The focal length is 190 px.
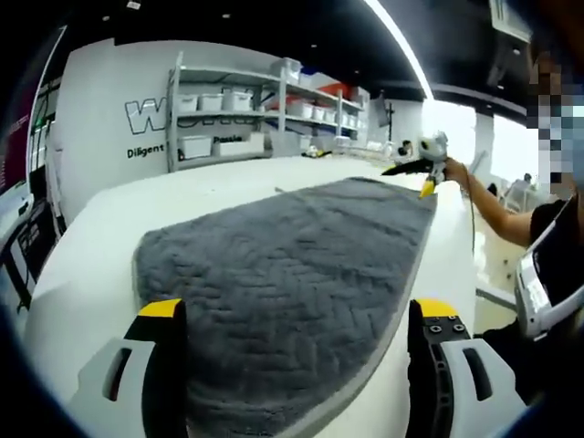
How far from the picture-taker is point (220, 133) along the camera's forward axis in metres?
2.526

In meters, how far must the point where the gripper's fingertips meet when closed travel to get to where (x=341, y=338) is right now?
0.057

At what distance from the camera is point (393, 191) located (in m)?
0.550

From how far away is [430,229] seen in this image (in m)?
0.310

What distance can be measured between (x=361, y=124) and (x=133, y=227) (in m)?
5.285

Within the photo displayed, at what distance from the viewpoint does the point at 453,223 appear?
342mm

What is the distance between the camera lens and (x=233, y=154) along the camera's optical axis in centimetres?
232.8

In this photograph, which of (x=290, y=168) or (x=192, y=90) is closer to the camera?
(x=290, y=168)

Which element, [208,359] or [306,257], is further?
[306,257]

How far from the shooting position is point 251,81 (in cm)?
228.3

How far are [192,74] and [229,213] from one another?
2.383 metres

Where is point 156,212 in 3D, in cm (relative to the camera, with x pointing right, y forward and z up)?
(-31.0, 35.0, 1.3)

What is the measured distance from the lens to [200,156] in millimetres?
2096

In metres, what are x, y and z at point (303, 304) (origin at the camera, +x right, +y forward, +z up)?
(0.007, 0.162, -0.077)

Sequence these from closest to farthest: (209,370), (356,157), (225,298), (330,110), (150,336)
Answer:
(150,336) → (209,370) → (225,298) → (356,157) → (330,110)

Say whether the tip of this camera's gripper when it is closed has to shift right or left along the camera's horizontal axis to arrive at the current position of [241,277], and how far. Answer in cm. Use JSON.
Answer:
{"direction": "left", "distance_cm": 5.4}

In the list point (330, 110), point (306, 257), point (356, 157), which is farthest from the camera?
point (330, 110)

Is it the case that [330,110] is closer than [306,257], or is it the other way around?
[306,257]

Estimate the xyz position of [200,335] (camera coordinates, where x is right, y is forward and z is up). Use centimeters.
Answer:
(-7.5, 11.8, -9.2)

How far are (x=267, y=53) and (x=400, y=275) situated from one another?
3.814 metres

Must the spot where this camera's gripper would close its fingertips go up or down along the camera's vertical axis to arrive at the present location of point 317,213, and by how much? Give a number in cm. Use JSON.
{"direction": "up", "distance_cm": 5.8}

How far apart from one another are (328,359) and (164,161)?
2749 mm

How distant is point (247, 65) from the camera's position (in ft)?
7.783

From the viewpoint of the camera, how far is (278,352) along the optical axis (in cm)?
11.4

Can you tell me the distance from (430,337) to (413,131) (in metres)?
6.143

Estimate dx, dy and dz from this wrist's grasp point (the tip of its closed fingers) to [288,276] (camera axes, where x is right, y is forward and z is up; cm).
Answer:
(-0.5, 7.3, -1.1)

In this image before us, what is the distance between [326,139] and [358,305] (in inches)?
138.27
